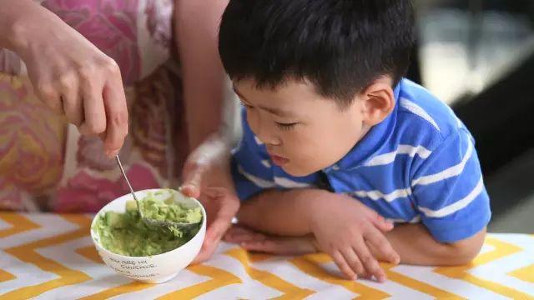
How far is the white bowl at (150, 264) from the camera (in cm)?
83.3
